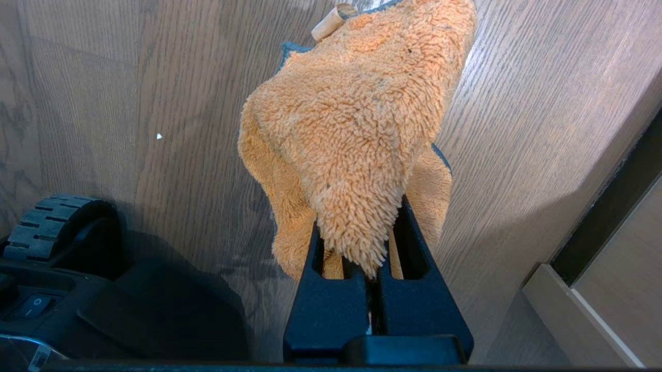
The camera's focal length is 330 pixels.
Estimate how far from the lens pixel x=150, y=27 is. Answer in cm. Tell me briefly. The z-distance from the camera to pixel x=150, y=27 is 38.4cm.
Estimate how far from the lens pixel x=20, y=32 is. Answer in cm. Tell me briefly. The z-distance from the camera to pixel x=20, y=32 is 39.0cm.
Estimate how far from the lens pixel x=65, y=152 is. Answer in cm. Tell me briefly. The z-distance from the camera to pixel x=65, y=152 is 45.1cm.
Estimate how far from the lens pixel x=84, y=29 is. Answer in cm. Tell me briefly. The z-distance from the camera to pixel x=84, y=29 is 38.6cm.
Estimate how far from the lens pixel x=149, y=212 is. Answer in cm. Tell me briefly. The z-distance from the camera to pixel x=149, y=212 is 48.5cm.
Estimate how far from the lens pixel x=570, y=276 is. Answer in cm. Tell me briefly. The z-distance from the camera to pixel x=570, y=276 is 45.5cm.
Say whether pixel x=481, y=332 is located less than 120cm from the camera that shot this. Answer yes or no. yes
